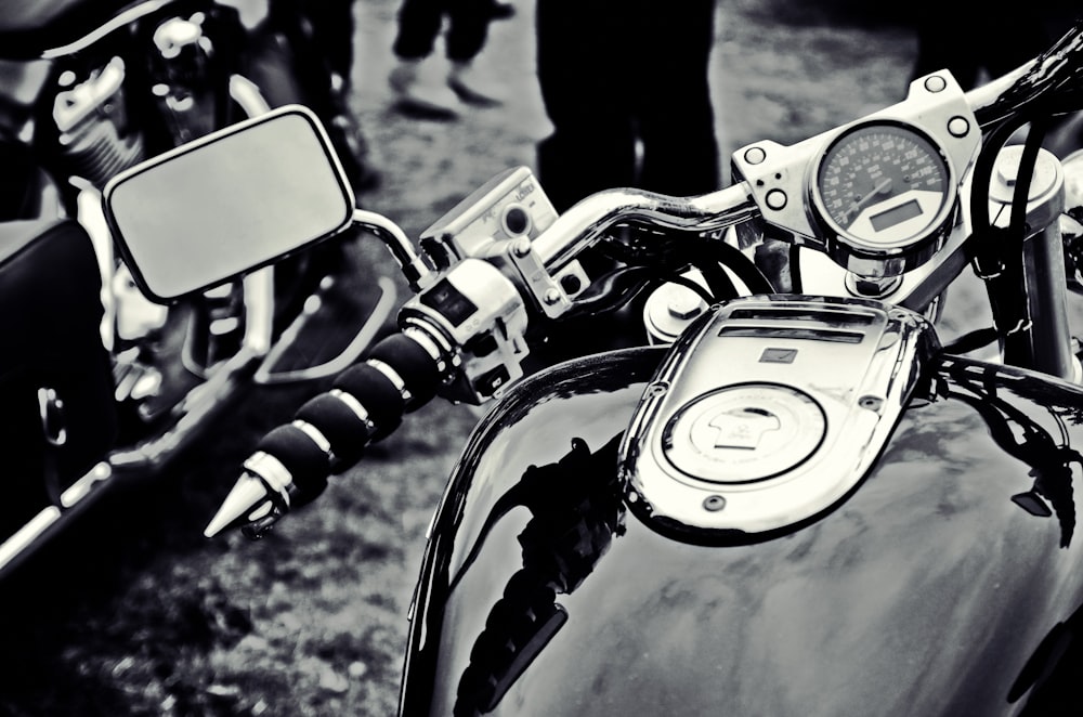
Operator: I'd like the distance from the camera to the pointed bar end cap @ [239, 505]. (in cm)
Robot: 96.2 centimeters
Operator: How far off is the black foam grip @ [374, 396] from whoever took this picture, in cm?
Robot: 98.6 centimeters
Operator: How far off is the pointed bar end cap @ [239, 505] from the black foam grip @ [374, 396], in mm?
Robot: 92 millimeters
